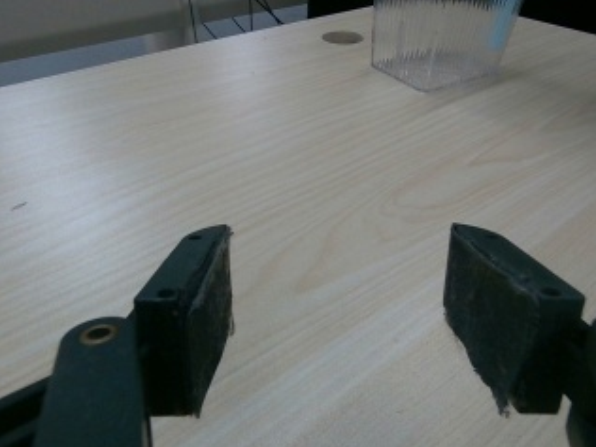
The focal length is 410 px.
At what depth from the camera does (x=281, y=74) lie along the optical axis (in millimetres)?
389

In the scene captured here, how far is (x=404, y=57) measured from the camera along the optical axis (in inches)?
14.20

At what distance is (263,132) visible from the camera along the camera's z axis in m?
0.31

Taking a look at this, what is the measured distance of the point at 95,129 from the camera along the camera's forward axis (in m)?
0.31

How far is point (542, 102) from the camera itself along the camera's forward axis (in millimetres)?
348

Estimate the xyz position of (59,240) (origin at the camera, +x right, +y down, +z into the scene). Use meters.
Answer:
(-0.129, 0.009, 0.223)

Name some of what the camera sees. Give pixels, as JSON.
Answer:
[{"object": "clear box", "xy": [440, 40]}]

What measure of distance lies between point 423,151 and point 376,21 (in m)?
0.16

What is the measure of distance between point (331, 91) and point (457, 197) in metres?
0.16

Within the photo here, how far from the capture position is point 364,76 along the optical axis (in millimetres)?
387

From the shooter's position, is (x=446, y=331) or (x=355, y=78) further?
(x=355, y=78)

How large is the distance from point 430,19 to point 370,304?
249 mm

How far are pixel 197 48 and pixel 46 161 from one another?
0.23 meters

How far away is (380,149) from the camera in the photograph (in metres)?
0.29

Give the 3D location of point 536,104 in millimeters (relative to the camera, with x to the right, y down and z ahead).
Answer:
(205, -102, 346)

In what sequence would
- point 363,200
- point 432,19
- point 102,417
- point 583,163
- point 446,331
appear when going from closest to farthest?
point 102,417 → point 446,331 → point 363,200 → point 583,163 → point 432,19

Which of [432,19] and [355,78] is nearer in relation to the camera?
[432,19]

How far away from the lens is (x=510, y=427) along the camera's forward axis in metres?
0.15
